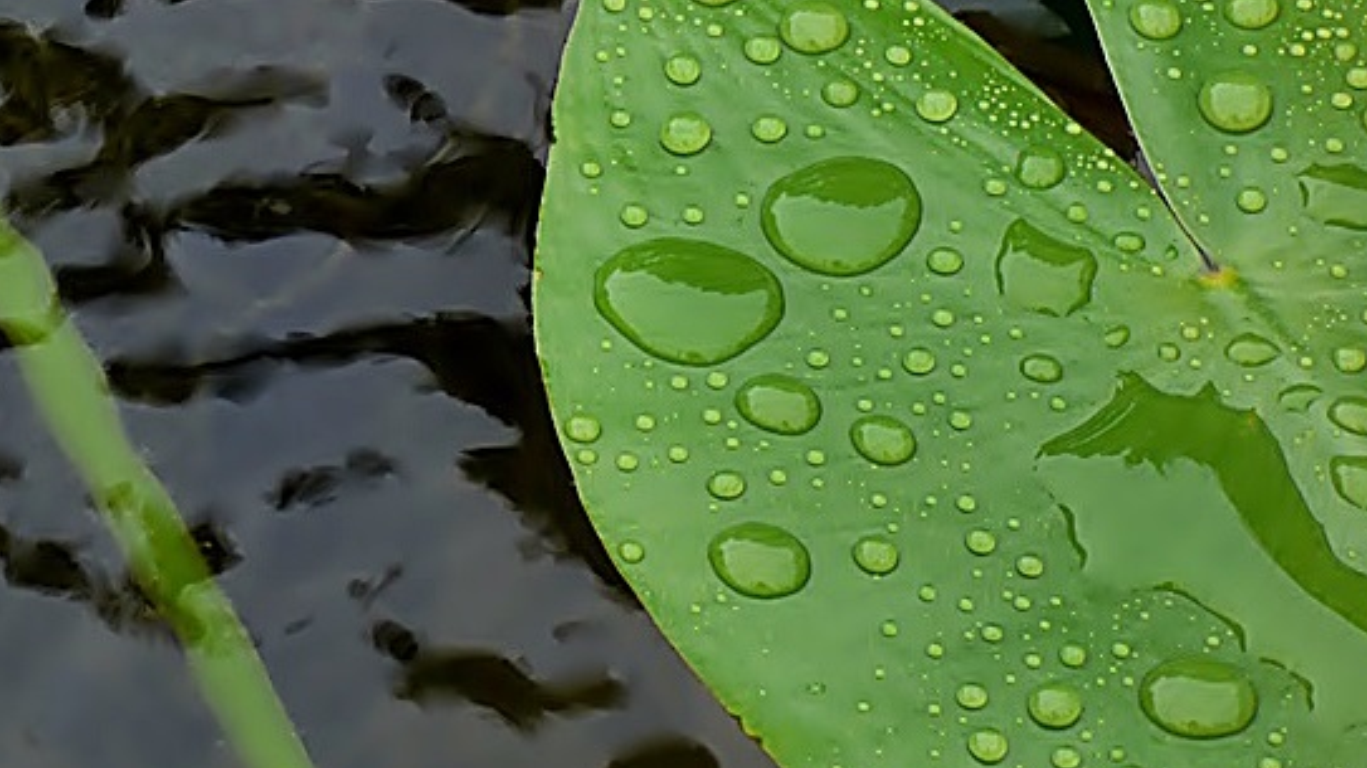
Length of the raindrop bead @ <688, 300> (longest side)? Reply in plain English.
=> Somewhere around 1.9 centimetres.
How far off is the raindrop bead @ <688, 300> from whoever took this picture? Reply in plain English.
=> Approximately 37.3 centimetres.
